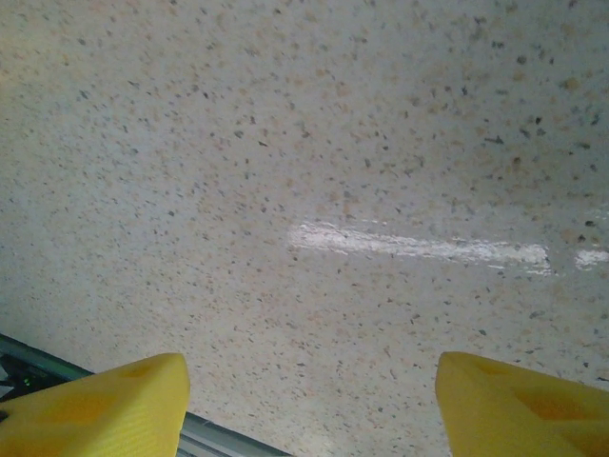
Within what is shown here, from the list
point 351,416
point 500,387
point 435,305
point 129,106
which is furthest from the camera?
point 351,416

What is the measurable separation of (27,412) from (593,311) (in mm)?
156

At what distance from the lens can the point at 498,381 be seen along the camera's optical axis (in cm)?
7.2

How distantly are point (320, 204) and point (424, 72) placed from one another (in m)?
0.063

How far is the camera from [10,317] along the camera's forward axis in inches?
16.82

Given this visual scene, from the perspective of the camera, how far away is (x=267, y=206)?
0.168m

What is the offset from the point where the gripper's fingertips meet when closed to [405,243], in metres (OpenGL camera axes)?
(0.037, 0.030, -0.051)

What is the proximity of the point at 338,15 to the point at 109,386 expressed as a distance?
0.391 feet

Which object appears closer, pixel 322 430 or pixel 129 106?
pixel 129 106

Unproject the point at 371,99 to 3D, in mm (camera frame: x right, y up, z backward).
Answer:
(22, 45, -125)

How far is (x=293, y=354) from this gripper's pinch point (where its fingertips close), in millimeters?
122

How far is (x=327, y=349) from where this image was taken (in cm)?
19.4

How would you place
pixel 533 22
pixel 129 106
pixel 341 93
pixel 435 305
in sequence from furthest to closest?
pixel 129 106 > pixel 435 305 > pixel 341 93 > pixel 533 22

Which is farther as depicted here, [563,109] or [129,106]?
[129,106]

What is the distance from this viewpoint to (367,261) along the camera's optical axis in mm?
157

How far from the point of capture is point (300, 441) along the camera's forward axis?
25.1cm

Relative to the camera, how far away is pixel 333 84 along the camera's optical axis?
5.06 inches

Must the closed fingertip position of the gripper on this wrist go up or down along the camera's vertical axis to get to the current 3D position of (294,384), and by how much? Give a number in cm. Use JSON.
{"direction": "down", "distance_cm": 5.6}

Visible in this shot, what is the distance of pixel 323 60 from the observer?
0.126 meters

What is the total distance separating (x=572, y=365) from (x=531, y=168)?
0.255 feet

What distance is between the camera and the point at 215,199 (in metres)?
0.181

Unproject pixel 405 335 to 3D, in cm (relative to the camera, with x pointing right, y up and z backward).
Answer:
(4.4, -4.6, -16.5)

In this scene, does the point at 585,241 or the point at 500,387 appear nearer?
the point at 500,387

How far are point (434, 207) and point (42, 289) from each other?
14.31 inches

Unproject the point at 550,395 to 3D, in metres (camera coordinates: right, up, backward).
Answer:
(0.046, -0.031, -0.070)

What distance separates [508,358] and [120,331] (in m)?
0.283

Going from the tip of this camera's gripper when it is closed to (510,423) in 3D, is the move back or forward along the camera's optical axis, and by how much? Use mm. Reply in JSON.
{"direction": "back", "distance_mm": 32}
